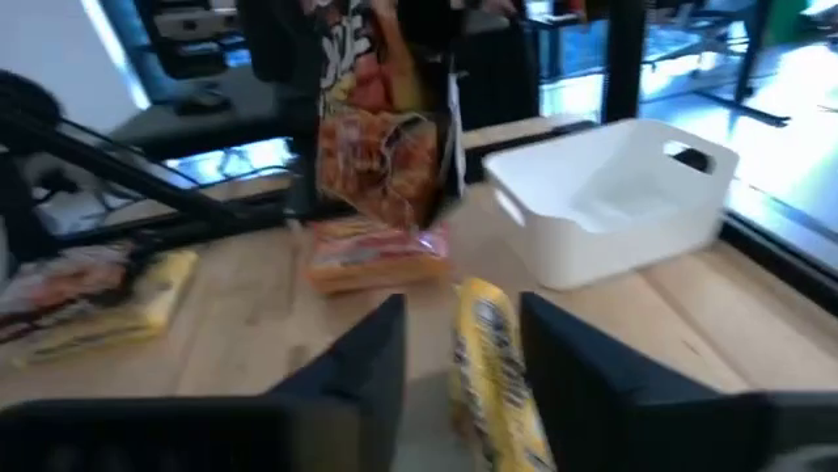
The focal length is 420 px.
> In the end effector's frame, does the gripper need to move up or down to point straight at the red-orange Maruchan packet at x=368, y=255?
down
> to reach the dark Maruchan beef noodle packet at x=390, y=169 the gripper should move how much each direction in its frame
24 mm to the left; 26 mm up; 50 mm forward
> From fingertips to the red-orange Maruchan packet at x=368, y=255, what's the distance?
287 mm
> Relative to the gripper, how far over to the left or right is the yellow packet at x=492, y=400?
15 mm to the right
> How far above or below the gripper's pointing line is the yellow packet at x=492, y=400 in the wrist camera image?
65 mm down
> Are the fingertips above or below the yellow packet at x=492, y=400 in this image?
above
